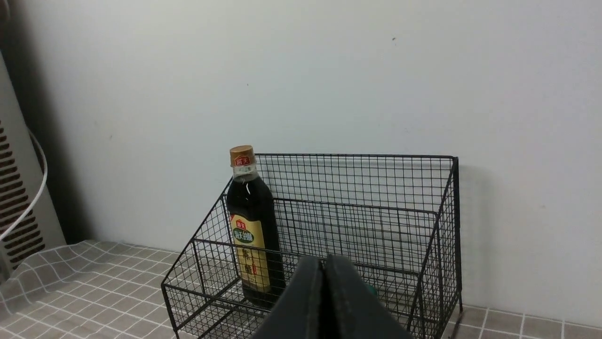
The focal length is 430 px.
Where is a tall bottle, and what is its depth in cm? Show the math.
Location: (249, 199)
Endpoints: (232, 231), (276, 223)
Span in the image = sqrt((276 - 232)**2 + (231 - 223)**2) = 45 px
Actual span ~ 6.4 cm
Depth = focal length * actual span / span in the image = 430 * 6.4 / 45 = 61.2 cm
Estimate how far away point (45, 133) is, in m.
0.935
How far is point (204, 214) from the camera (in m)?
0.790
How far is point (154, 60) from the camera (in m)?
0.709
